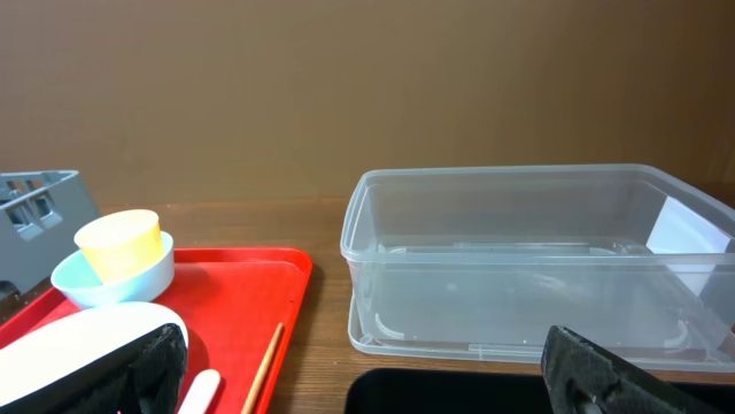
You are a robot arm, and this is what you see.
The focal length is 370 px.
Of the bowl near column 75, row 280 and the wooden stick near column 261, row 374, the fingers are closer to the wooden stick.
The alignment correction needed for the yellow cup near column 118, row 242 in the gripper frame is 24cm to the left and 11cm down.
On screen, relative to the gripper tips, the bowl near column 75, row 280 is higher.
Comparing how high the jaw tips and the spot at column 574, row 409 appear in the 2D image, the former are higher.
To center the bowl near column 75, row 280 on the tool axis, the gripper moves 31cm to the left and 16cm down.
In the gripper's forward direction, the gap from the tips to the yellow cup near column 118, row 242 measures 24cm.
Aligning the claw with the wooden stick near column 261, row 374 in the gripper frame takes 9cm to the left and 18cm down.
